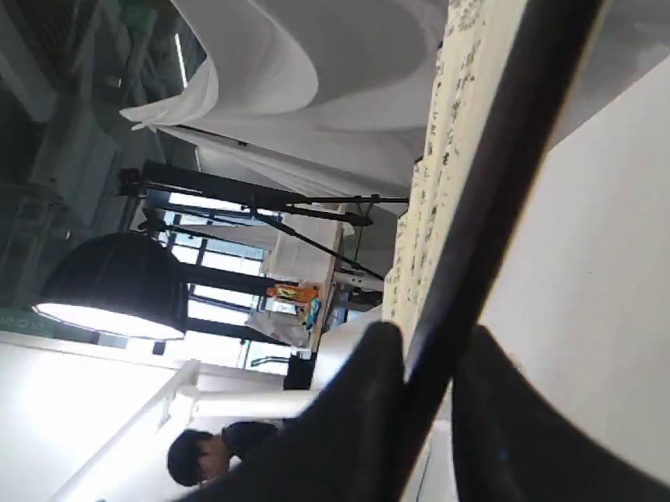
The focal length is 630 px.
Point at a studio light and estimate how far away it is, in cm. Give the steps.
Location: (105, 286)
Opposite edges: (106, 333), (127, 231)
Span in pixels = sqrt((127 - 106)^2 + (333 - 231)^2) = 104 px
Physical span: about 55.4 cm
Distance from the camera = focal length * physical span / span in pixels = 630 * 55.4 / 104 = 335.6 cm
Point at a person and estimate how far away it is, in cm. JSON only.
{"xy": [203, 454], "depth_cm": 241.0}
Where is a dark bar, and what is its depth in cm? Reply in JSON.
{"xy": [490, 174], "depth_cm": 9.0}
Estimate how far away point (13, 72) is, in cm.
429.8
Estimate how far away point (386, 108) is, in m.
2.18
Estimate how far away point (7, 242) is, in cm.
461.5
